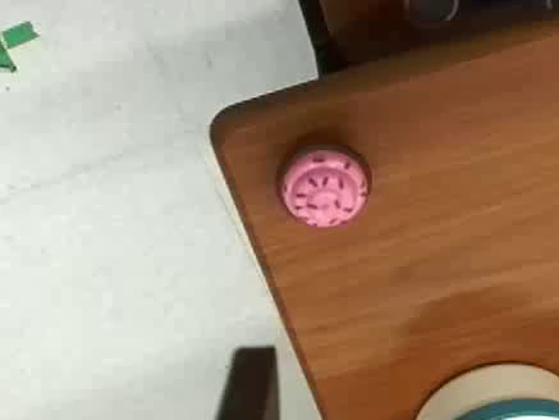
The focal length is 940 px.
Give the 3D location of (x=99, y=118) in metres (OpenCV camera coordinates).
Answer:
(-0.245, -0.124, 1.336)

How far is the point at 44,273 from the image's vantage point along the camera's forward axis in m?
1.466

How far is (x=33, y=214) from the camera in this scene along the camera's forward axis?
1.412 metres

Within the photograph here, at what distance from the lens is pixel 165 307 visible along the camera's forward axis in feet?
4.948

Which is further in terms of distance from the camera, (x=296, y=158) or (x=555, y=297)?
(x=555, y=297)

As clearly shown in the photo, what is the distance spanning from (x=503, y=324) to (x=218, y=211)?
33.90 inches

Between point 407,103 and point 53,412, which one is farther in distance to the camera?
point 53,412

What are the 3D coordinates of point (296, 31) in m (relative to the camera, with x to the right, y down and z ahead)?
(0.024, -0.237, 1.278)

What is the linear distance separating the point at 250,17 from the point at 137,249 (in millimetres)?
403

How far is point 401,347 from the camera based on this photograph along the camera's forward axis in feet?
1.961

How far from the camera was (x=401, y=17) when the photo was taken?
1160mm

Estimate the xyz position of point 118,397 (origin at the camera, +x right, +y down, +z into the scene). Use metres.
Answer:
(-0.270, 0.318, 1.599)

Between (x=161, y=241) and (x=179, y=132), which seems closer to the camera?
(x=179, y=132)

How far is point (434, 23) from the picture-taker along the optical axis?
113.5 centimetres

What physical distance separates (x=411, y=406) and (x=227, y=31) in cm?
76.5

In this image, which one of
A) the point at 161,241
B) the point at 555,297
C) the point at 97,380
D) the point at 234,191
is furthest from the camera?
the point at 97,380

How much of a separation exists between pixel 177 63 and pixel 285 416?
0.676 metres

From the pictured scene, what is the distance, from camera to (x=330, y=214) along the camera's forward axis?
0.496 meters

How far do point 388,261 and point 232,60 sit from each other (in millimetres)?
781

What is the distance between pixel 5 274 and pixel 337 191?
1.076 m

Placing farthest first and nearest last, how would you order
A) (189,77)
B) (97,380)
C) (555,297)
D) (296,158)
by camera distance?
(97,380) → (189,77) → (555,297) → (296,158)

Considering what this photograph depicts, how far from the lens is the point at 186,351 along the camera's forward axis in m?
1.556

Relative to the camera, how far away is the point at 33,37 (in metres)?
1.276
